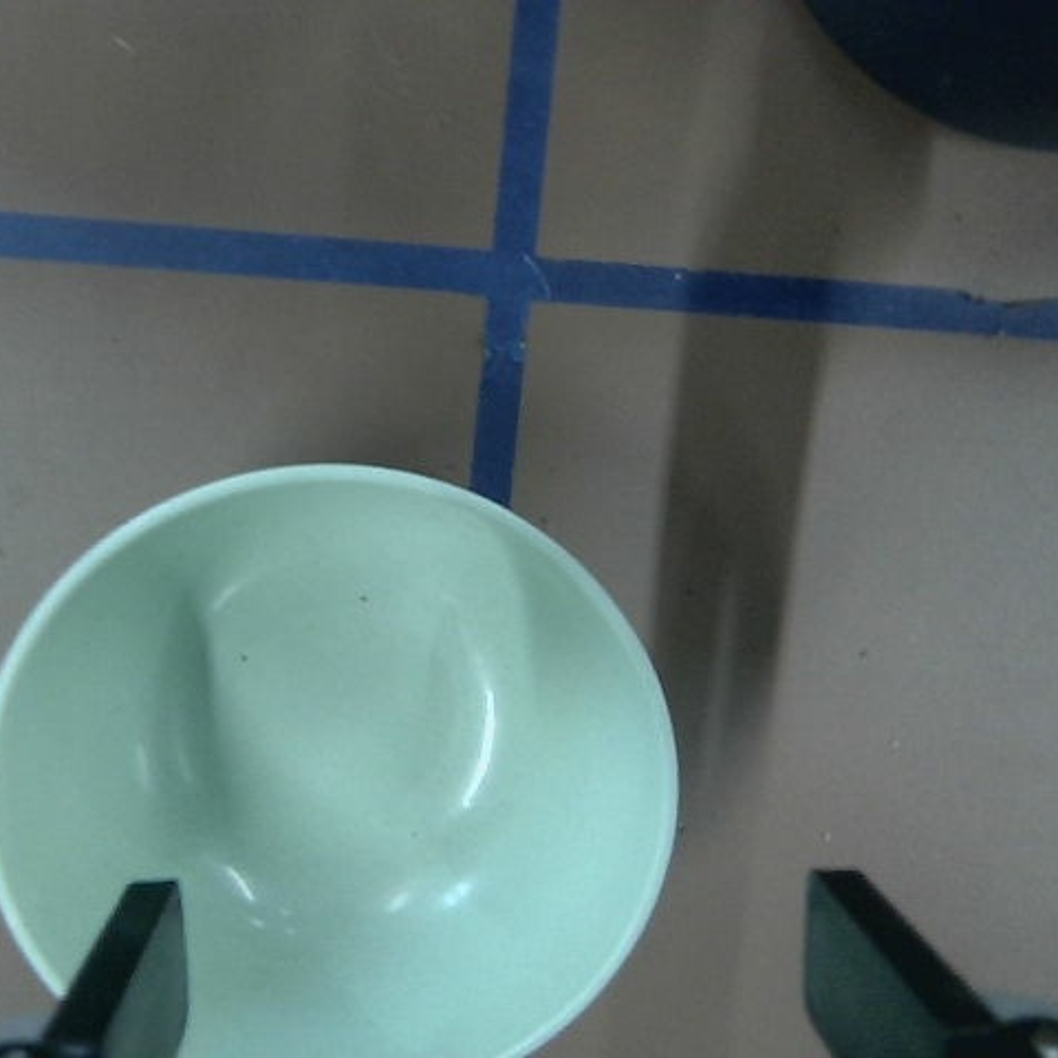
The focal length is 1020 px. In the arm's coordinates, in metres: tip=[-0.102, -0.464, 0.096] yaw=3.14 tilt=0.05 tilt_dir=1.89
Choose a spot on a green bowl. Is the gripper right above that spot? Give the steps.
Green bowl: pixel (336, 699)
Spot straight below the gripper: (458, 722)
Error right in the picture ≈ -0.029 m
Error up in the picture ≈ 0.005 m
Picture right, in the arm's axes = (cos(yaw), sin(yaw)) = (cos(3.14), sin(3.14)) = (-1.000, 0.002)
Picture up, in the arm's axes = (-sin(yaw), cos(yaw)) = (-0.002, -1.000)
Move = error right * picture right + error up * picture up = -0.029 * (-1.000, 0.002) + 0.005 * (-0.002, -1.000) = (0.029, -0.005) m
Goal = tip + move = (-0.102, -0.464) + (0.029, -0.005) = (-0.073, -0.469) m
Length of the move = sqrt(0.029^2 + (-0.005)^2) = 0.029 m
Lined up (within 0.02 m)? 0.029 >= 0.02, so no
